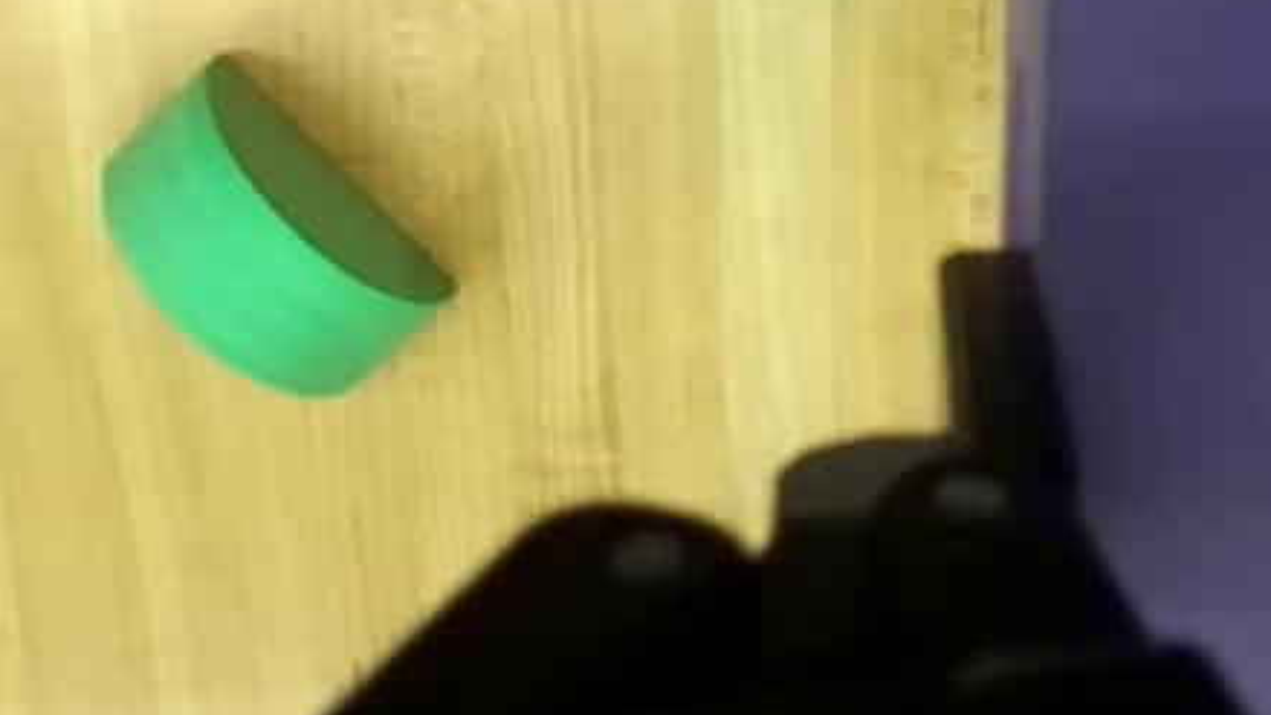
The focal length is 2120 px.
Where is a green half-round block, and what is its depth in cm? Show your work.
Position in the image: (264, 247)
Opposite edges: (141, 128), (374, 365)
Apparent size = sqrt((374 - 141)^2 + (365 - 128)^2) = 332 px
Real size: about 7.6 cm
Distance from the camera = focal length * real size / apparent size = 2120 * 7.6 / 332 = 48.5 cm
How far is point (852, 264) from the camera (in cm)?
51.1
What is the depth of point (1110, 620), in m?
0.112
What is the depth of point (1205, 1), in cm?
15.2
